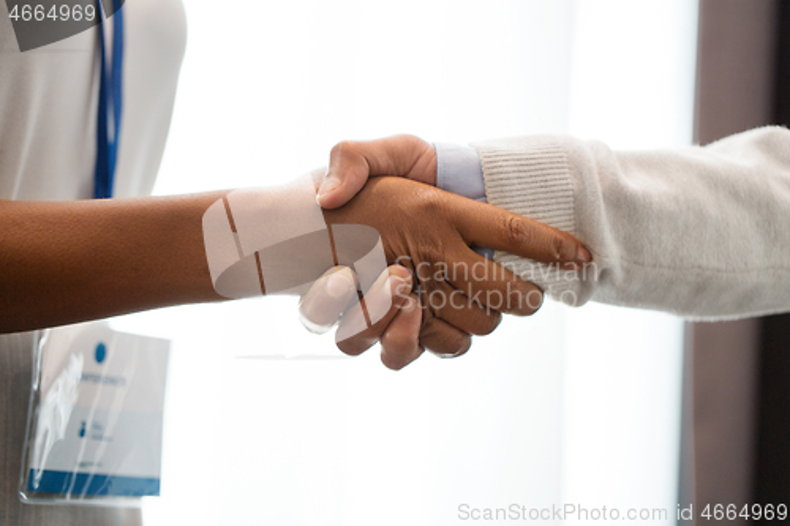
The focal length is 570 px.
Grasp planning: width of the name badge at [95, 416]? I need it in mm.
81 mm

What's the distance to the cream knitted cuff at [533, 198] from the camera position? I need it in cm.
30.7 cm

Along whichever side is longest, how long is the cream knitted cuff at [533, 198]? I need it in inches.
3.6 in

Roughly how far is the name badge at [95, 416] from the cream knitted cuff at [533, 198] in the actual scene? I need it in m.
0.288 m

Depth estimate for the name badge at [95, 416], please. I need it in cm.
34.5 cm

